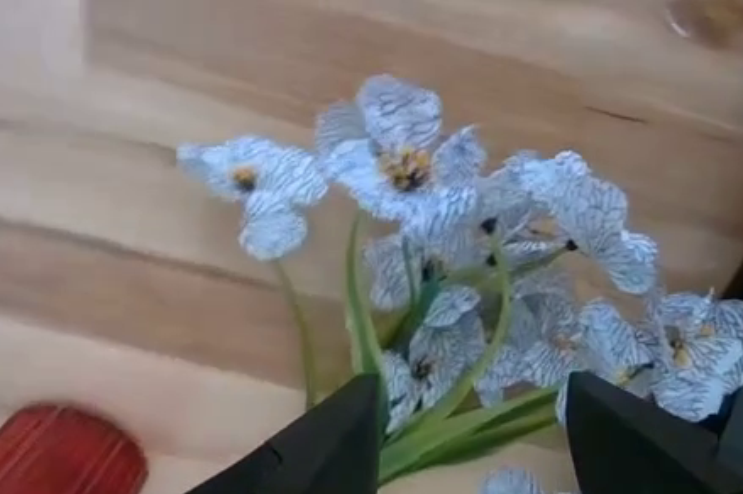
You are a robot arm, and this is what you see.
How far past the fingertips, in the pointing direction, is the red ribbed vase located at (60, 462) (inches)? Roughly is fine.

Roughly 3 in

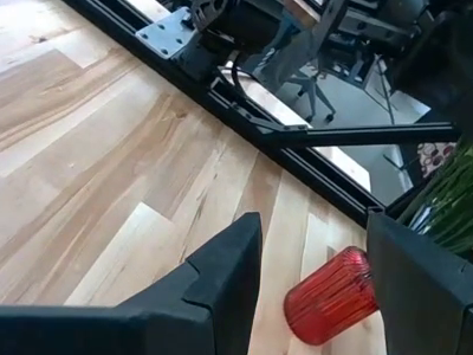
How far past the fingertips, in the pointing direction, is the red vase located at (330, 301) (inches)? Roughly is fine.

Roughly 7 in

